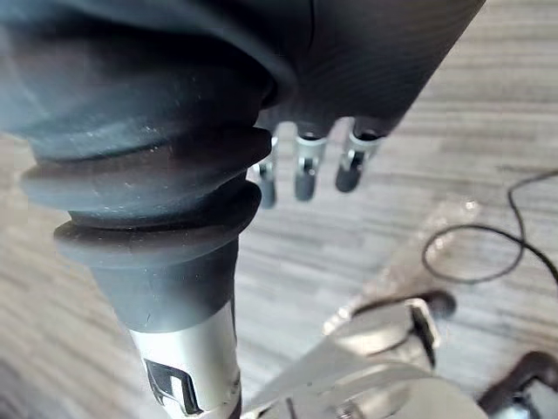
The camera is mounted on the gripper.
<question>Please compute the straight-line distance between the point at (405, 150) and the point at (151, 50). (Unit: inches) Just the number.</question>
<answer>24.6</answer>
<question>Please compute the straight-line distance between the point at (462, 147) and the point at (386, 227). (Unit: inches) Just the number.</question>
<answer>8.5</answer>
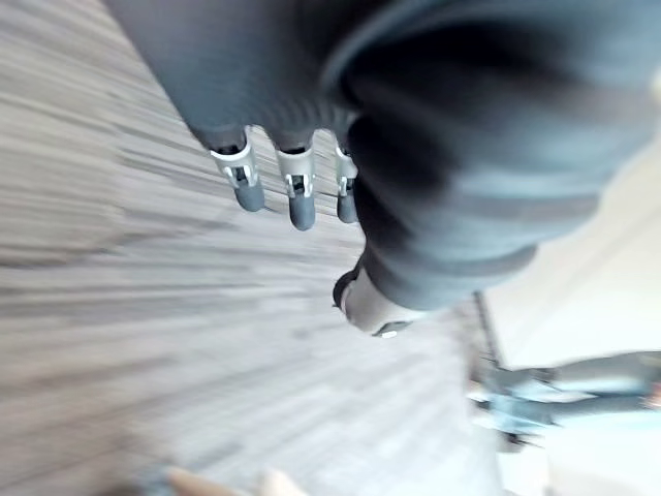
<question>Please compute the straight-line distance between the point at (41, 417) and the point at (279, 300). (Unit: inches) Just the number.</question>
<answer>18.9</answer>
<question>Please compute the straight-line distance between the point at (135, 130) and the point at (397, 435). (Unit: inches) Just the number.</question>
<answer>44.8</answer>
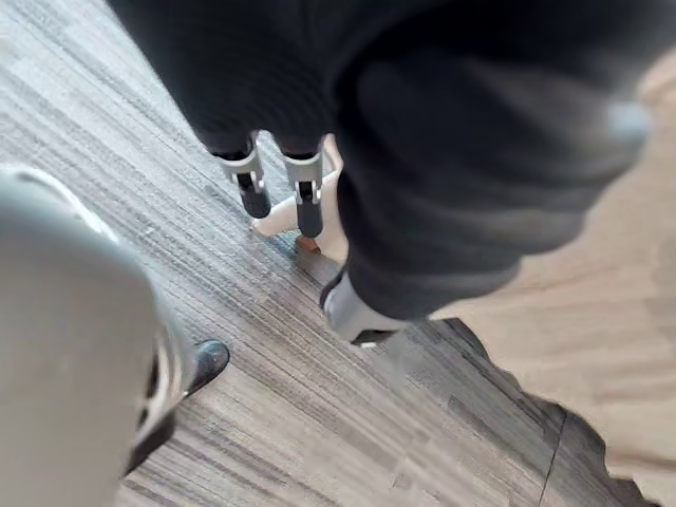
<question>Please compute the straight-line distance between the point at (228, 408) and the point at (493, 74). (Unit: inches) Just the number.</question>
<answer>22.8</answer>
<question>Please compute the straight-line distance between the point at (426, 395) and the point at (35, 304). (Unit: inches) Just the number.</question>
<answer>29.3</answer>
